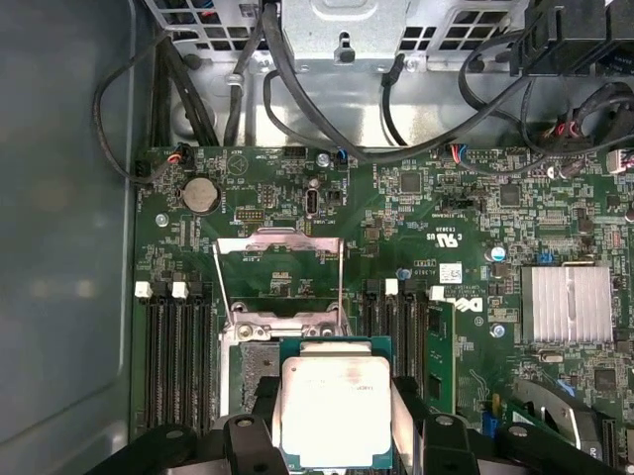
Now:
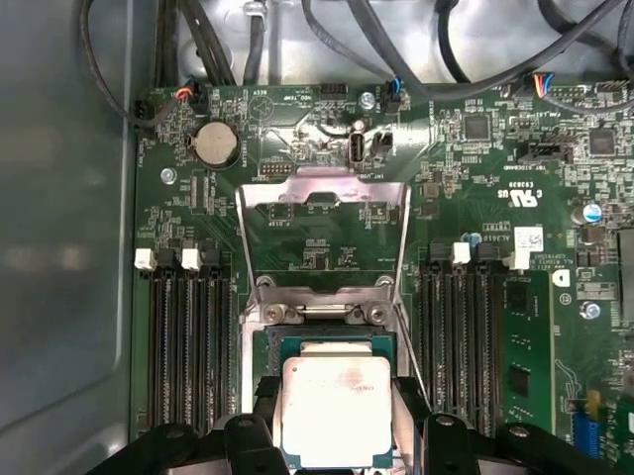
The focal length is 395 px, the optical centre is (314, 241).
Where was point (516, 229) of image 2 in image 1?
[441, 265]
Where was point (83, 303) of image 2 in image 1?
[95, 326]
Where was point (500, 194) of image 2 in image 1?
[429, 237]
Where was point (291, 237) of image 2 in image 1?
[261, 270]
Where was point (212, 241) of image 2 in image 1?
[197, 273]
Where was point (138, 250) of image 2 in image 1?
[137, 283]
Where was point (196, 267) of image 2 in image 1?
[184, 296]
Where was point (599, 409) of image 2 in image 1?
[498, 408]
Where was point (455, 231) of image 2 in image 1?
[392, 266]
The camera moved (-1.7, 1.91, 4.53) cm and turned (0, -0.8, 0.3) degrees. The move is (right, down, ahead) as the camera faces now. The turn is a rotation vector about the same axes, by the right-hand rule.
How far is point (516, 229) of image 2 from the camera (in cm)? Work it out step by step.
Match in image 1: (441, 265)
Lens distortion: small
Without the rotation = (441, 265) rotated by (0, 0.8, -0.3) degrees = (447, 264)
Shift in x = 447 - 516 = -69 px
Pixels from centre = 447 - 314 = 133 px
Depth = (focal length * move right - pixels from centre * move ahead) / shift = (395 * (-1.7) - 133 * 4.53) / (-69) = (-671.5 - 602.49) / (-69) = -1273.99 / (-69) = 18.5 cm
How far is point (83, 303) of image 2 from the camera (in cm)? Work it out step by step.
Match in image 1: (95, 326)
Lens distortion: small
Without the rotation = (95, 326) rotated by (0, 0.8, -0.3) degrees = (103, 326)
Shift in y = 326 - 303 = 23 px
Pixels from centre = 326 - 241 = 85 px
Depth = (focal length * move down - pixels from centre * move ahead) / shift = (395 * 1.91 - 85 * 4.53) / 23 = (754.45 - 385.05) / 23 = 369.4 / 23 = 16.1 cm
